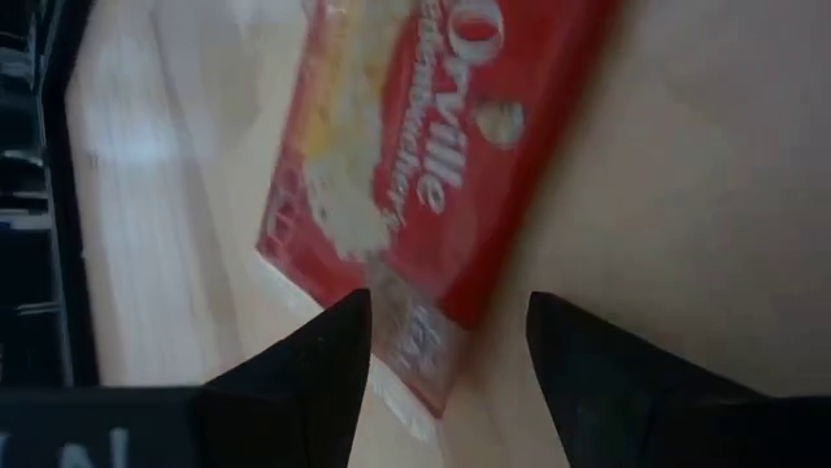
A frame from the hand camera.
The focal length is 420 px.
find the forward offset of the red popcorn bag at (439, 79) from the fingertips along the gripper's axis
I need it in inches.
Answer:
About 1.0in.
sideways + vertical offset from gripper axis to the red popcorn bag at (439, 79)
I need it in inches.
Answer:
0.2in to the left, then 2.2in up.
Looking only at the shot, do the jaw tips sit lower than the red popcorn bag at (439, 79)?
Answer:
Yes.
